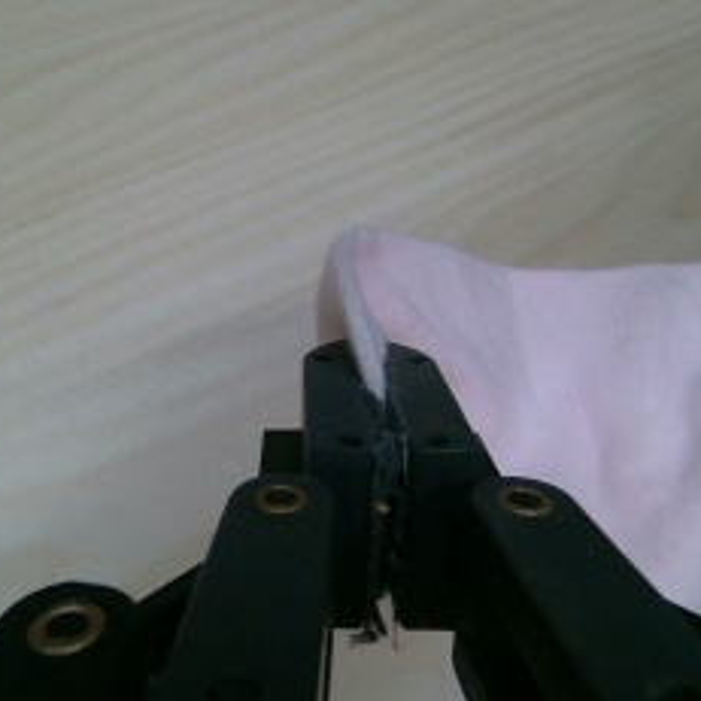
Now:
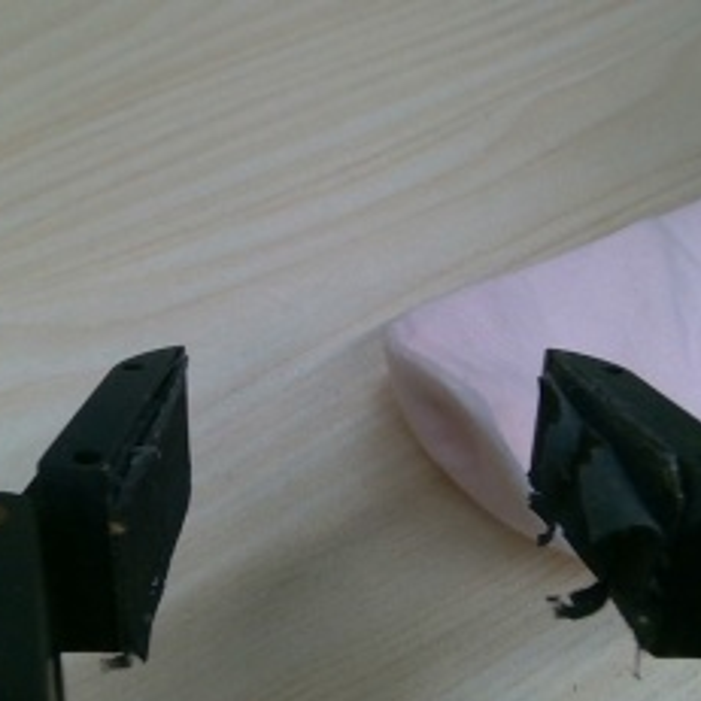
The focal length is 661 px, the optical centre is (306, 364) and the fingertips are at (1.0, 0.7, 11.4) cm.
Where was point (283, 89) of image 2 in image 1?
[222, 198]
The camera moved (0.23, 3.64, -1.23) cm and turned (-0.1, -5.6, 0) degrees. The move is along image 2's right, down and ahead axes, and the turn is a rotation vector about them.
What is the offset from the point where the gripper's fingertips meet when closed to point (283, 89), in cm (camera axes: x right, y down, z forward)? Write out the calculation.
Match in image 1: (222, 198)
Lens distortion: small
Corrected for the turn = (222, 198) rotated by (0.1, 5.6, 0) degrees = (287, 198)
Disparity in y = 198 - 89 = 109 px
Pixels from centre = 198 - 364 = -166 px
Depth = (focal length * move down - pixels from centre * move ahead) / disparity = (661 * 3.64 - (-166) * (-1.23)) / 109 = (2406.04 - 204.18) / 109 = 2201.86 / 109 = 20.2 cm
Right of the camera = (x - centre x) * depth / focal length = (283 - 306) * 20.2 / 661 = -0.7 cm
Down from the camera = (y - centre y) * depth / focal length = (89 - 364) * 20.2 / 661 = -8.4 cm
Offset = (right, down, depth) - fingertips = (-0.7, -8.4, 20.2) - (1.0, 0.7, 11.4) = (-1.7, -9.1, 8.8) cm
If I closed now, would that point be between the fingertips? no
